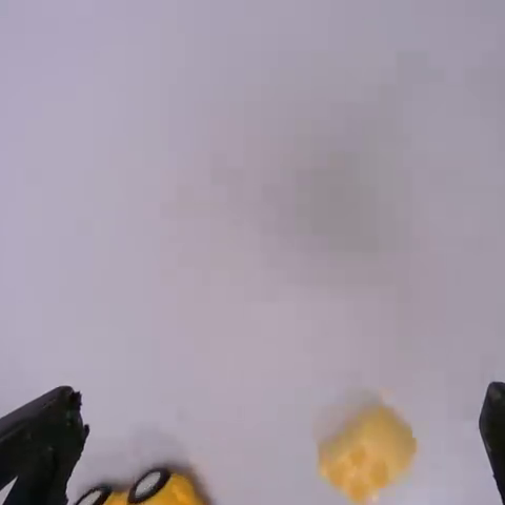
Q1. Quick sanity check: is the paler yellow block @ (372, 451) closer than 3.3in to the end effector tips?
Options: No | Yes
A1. No

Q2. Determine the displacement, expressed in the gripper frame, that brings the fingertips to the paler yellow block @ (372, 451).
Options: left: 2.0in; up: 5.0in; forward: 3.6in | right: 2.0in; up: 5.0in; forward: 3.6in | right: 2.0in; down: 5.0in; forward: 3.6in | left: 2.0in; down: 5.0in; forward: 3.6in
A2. right: 2.0in; down: 5.0in; forward: 3.6in

